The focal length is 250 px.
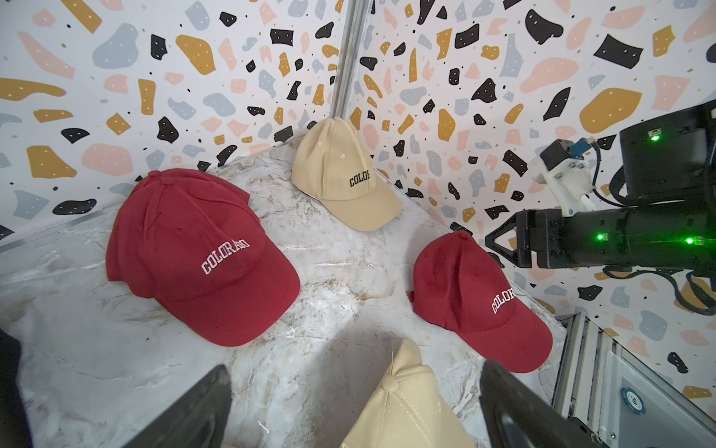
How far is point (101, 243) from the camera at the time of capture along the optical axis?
1.204ft

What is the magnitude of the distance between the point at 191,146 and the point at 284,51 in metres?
0.24

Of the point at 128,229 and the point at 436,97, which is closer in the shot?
the point at 128,229

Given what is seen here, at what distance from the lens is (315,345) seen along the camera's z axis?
1.193ft

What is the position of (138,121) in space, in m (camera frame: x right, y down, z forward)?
(-0.325, -0.157, 0.377)

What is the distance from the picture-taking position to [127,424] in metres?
0.27

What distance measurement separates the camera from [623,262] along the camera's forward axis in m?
0.25

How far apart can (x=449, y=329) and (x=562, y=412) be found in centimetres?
19.8

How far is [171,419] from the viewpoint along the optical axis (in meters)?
0.07

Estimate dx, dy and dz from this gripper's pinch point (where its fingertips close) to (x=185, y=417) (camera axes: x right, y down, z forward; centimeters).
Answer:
(-4.6, -0.3, -2.7)

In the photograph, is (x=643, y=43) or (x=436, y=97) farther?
(x=436, y=97)

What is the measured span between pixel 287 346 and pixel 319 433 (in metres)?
0.11

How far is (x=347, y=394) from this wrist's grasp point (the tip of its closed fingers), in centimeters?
28.8

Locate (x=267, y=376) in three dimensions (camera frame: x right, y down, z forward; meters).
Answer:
(-0.113, 0.175, 0.326)

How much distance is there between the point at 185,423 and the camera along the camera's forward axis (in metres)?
0.07

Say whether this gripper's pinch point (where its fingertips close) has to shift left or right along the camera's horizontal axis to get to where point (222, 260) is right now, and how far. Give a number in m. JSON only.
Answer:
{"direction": "left", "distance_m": 0.175}

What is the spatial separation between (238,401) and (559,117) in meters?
0.62

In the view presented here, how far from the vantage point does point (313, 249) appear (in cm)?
45.4

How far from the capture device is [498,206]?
0.55 m

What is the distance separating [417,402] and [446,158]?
476mm

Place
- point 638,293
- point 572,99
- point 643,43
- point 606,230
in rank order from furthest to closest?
point 638,293, point 572,99, point 643,43, point 606,230

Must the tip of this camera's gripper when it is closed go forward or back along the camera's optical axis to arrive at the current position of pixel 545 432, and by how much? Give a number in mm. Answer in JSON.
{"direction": "back", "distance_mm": 33}

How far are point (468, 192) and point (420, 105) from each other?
214 mm

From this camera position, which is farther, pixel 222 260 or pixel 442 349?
pixel 442 349

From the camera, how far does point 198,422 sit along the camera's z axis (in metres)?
0.07

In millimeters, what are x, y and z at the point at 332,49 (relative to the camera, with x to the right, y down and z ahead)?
(-47, -387, 562)

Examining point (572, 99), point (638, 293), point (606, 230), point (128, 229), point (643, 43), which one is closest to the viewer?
point (606, 230)
